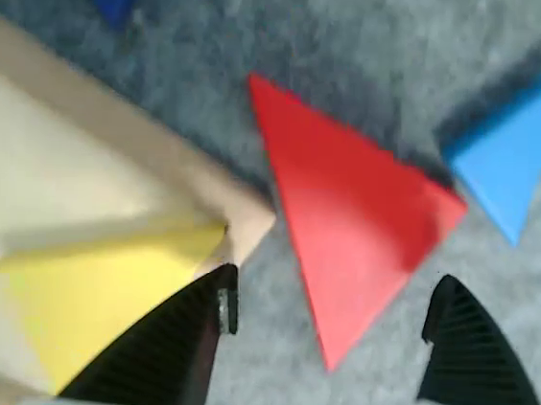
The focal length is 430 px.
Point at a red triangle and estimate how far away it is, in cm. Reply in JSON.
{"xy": [352, 220], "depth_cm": 12.0}
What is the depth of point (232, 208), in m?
0.121
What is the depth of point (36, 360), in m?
0.150
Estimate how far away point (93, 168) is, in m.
0.124
